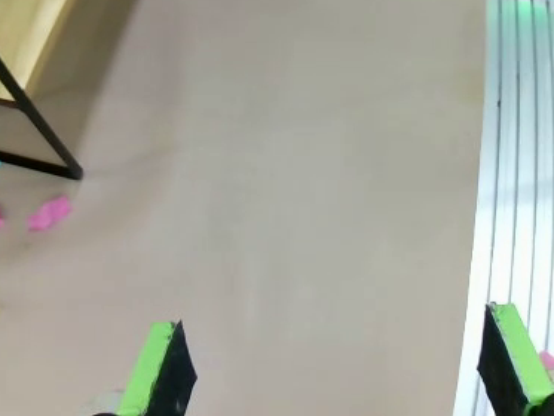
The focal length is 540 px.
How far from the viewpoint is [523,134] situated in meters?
0.710

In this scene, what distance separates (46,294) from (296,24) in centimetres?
38.8

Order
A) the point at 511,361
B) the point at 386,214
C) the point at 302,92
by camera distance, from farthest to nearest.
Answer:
the point at 302,92, the point at 386,214, the point at 511,361

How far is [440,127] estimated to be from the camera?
545 millimetres

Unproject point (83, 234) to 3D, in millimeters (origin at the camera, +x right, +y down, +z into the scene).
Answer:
(-186, 27, 499)

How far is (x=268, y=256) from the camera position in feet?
1.639

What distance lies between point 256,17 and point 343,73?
120 millimetres

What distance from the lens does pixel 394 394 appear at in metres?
0.464

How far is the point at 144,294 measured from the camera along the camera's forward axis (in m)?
0.485

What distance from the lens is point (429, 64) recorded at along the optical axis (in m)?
0.568

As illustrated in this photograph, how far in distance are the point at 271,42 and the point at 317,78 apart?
0.217 ft

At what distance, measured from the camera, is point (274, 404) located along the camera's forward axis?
0.460m

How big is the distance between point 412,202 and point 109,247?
29.6cm

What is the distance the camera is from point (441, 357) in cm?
47.5

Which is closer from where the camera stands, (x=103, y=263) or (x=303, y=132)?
(x=103, y=263)

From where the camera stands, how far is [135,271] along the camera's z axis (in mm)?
491

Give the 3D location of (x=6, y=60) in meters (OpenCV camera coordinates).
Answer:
(-0.210, -0.110, 0.370)

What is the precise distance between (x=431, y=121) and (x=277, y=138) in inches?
6.48

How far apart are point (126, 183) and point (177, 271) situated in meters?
0.101

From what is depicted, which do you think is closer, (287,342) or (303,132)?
(287,342)

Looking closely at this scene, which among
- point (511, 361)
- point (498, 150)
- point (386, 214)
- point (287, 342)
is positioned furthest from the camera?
point (498, 150)

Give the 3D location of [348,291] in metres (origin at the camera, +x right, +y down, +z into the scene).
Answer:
(0.065, 0.078, 0.492)

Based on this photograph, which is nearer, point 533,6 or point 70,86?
point 70,86
